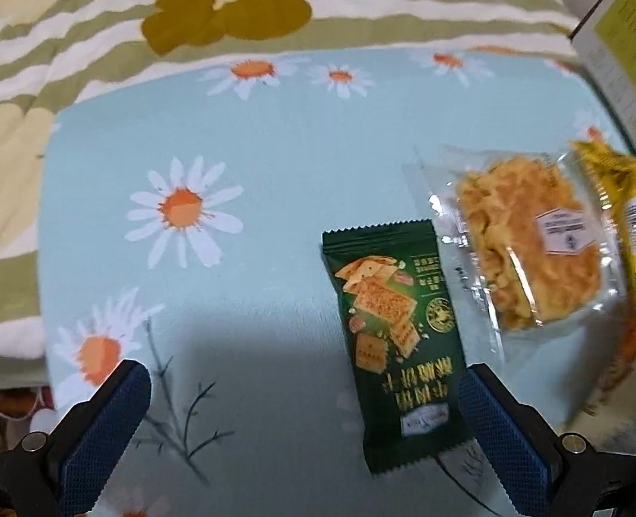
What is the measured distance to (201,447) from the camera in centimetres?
12.0

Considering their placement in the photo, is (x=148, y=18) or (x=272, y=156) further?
(x=148, y=18)

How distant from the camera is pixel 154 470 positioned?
114 mm

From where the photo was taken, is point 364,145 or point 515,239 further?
point 364,145

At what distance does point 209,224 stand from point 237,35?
0.41 metres

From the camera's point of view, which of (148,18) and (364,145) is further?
(148,18)

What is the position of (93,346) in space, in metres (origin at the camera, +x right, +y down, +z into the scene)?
(-0.092, 0.036, 0.126)

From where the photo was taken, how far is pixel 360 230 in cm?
15.1

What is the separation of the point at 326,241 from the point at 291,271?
18 millimetres

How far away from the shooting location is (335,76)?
0.19 metres

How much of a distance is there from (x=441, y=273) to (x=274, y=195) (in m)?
0.08

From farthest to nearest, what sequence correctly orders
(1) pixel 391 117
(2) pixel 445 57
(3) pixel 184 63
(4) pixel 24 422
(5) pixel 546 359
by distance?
(4) pixel 24 422 → (3) pixel 184 63 → (2) pixel 445 57 → (1) pixel 391 117 → (5) pixel 546 359

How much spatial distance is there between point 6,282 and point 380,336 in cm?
37.3

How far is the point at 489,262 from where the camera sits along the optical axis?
14.6 cm

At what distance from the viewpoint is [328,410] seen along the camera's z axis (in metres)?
0.13

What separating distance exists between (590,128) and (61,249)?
0.35 metres

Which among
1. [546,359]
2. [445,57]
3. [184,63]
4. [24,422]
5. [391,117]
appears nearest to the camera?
[546,359]

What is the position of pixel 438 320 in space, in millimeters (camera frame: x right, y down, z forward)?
(49, 25, 141)

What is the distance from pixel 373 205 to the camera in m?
0.16

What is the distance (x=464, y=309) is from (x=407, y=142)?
3.43 inches

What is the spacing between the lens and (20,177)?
317 millimetres

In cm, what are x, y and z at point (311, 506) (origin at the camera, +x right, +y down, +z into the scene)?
(-0.2, 9.5, 11.7)

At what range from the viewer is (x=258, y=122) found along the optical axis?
0.17 meters
